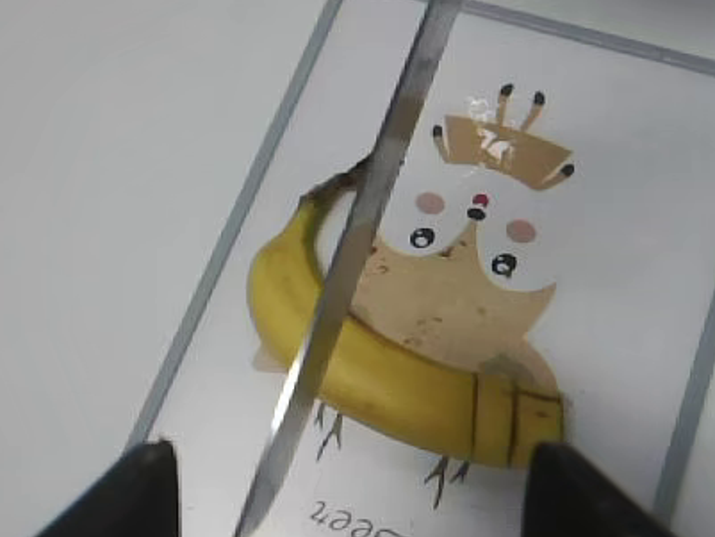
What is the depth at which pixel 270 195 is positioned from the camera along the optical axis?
1.390 feet

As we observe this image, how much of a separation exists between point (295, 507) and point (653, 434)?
0.504 ft

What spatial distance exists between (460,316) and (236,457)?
0.118m

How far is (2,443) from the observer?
1.324 feet

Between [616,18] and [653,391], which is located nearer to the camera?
[653,391]

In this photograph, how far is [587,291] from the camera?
0.391 metres

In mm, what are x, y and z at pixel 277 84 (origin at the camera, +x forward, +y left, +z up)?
(444, 41, 93)

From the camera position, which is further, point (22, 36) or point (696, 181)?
point (22, 36)

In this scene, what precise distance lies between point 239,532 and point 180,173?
0.577 ft

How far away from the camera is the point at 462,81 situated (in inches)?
16.96

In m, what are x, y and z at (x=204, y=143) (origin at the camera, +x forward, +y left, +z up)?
(0.440, 0.077, 0.063)

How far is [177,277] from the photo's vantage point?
1.372ft

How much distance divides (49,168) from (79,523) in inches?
15.08

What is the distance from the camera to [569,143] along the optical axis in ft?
1.363

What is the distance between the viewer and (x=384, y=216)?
1.349 ft

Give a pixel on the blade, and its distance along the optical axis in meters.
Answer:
(373, 216), 0.410 meters

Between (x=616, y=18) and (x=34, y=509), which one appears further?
(x=616, y=18)

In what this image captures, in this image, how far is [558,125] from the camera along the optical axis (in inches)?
16.48
